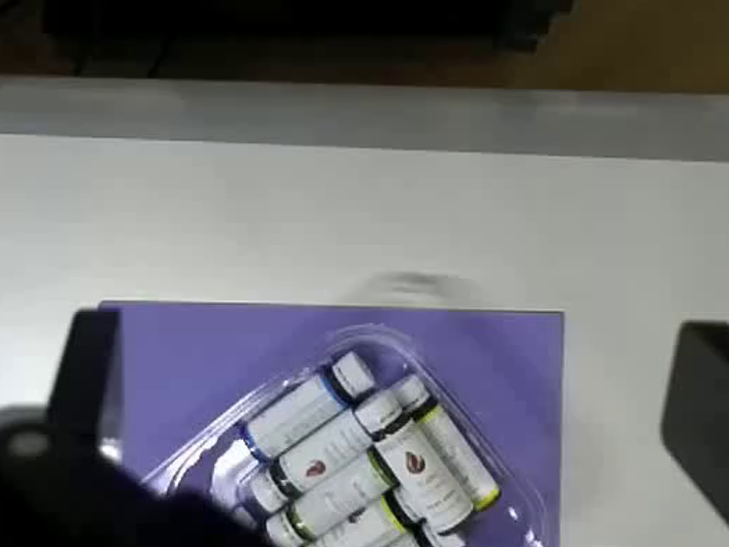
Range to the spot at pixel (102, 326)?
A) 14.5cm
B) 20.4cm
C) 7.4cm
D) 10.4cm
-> A)
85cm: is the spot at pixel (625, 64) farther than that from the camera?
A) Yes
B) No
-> A)
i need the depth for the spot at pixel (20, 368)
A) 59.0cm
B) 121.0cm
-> A)
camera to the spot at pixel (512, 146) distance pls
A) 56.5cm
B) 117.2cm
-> A)
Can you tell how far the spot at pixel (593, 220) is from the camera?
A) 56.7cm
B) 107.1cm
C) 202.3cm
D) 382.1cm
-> A)
